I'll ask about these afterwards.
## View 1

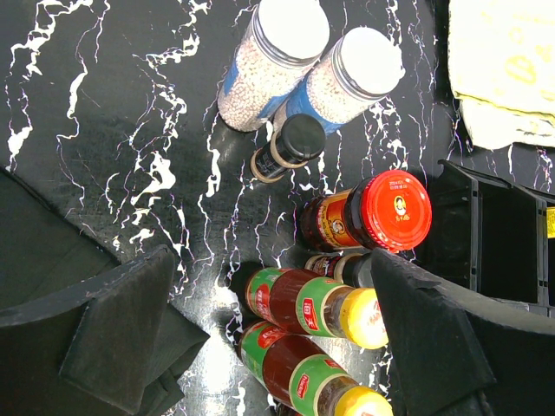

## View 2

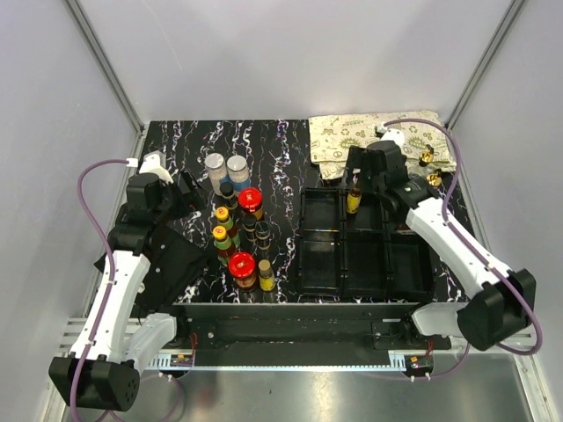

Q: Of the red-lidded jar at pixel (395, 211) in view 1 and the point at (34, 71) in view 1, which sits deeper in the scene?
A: The point at (34, 71) in view 1.
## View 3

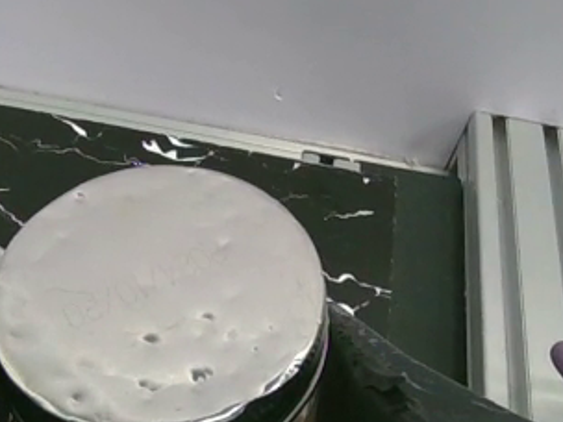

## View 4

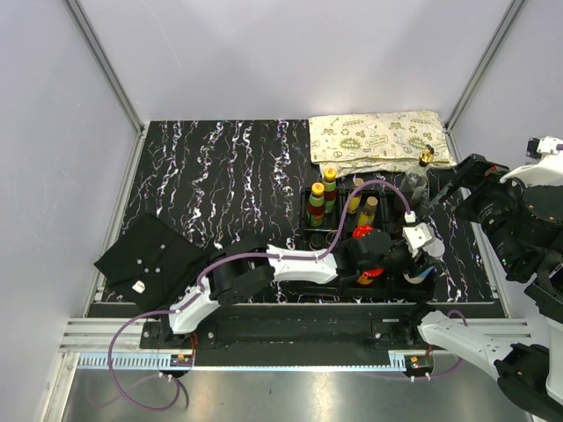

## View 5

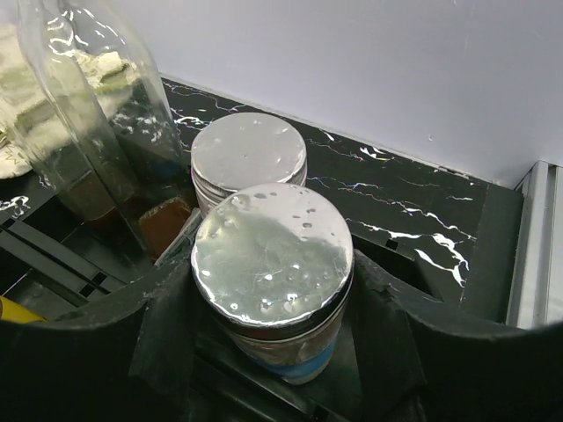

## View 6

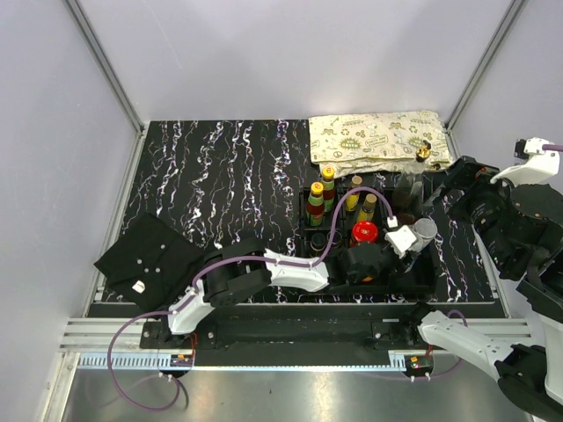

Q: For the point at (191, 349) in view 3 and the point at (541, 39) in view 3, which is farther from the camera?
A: The point at (541, 39) in view 3.
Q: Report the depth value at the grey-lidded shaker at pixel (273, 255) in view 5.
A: 0.116 m.
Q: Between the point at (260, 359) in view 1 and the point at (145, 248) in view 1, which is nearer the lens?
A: The point at (260, 359) in view 1.
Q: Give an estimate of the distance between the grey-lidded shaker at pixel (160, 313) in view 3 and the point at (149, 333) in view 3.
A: 0.004 m.
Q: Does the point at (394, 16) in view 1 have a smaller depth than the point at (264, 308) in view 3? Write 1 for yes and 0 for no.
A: 0
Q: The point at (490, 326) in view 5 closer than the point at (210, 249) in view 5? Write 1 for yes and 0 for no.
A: 1
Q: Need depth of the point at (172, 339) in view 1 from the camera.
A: 0.292 m.
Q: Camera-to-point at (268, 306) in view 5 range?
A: 0.105 m.
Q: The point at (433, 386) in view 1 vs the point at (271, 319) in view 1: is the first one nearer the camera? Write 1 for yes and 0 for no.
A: 1
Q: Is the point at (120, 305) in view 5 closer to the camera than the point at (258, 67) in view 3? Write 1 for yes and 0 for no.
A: 1
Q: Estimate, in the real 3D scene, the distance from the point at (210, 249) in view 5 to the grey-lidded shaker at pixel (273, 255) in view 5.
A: 0.022 m.
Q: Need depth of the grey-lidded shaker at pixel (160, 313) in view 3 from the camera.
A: 0.113 m.
